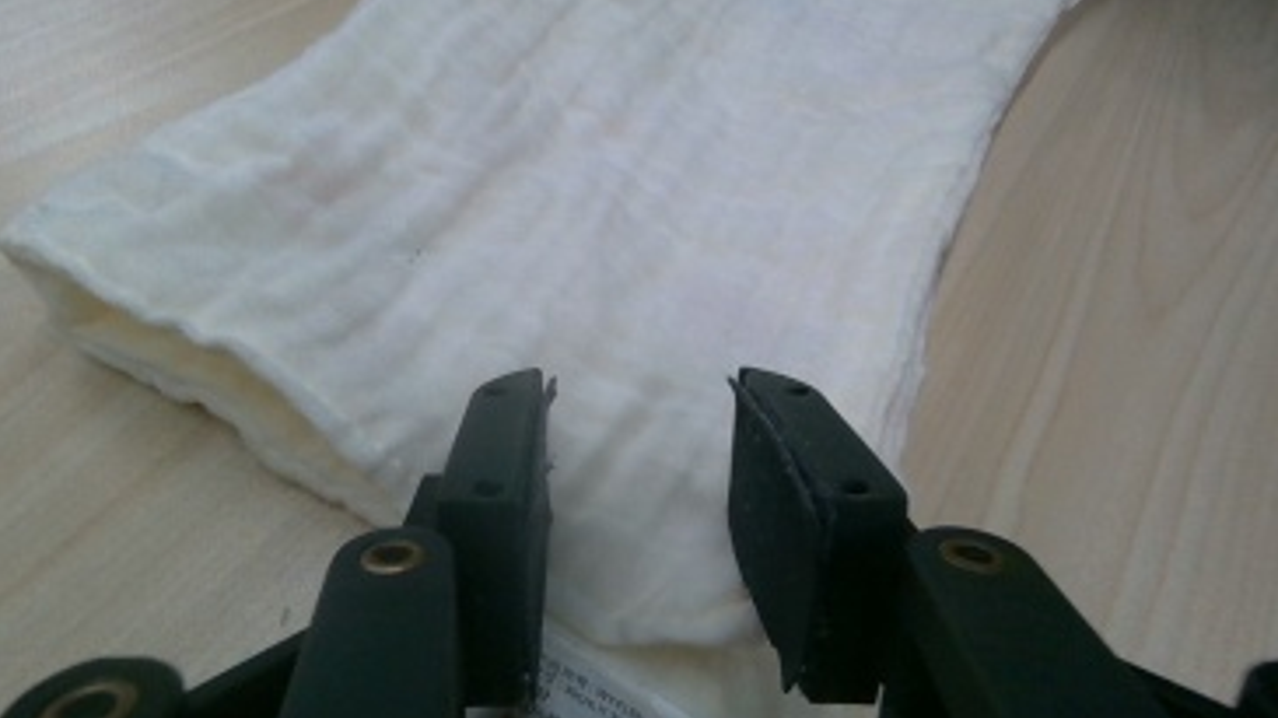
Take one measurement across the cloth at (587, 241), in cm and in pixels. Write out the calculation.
Actual size ≈ 13.7 cm
Edges: (205, 109), (919, 357)
Apparent size = √((919 − 205)² + (357 − 109)²) = 756 px
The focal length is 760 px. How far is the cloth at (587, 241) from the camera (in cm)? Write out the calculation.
Distance from the camera = focal length × actual size ÷ apparent size = 760 × 13.7 ÷ 756 = 13.8 cm
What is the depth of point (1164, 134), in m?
0.20
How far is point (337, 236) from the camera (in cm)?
12.9
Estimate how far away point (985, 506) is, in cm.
13.3
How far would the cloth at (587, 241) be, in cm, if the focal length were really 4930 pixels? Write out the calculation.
Distance from the camera = focal length × actual size ÷ apparent size = 4930 × 13.7 ÷ 756 = 89.3 cm
